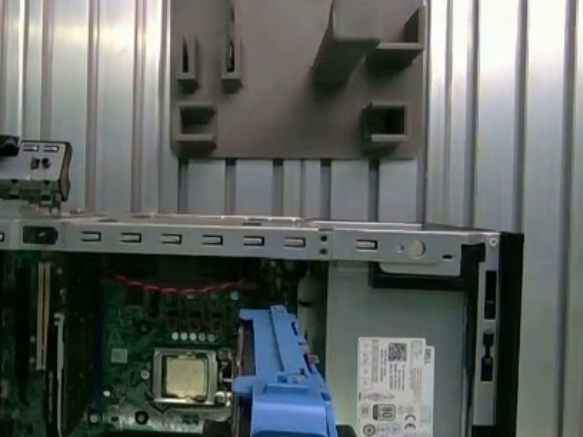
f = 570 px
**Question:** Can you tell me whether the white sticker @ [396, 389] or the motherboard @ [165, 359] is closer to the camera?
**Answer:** The white sticker

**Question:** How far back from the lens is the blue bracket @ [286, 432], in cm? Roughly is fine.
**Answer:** Approx. 12 centimetres

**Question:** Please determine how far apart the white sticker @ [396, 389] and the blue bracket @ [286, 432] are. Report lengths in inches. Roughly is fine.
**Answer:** Approx. 8 inches

